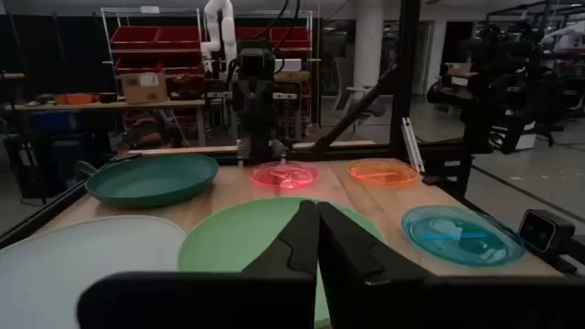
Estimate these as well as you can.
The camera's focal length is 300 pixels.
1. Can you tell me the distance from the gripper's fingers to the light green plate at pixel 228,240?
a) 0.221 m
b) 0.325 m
b
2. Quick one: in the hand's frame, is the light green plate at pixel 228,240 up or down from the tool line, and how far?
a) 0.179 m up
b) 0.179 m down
b
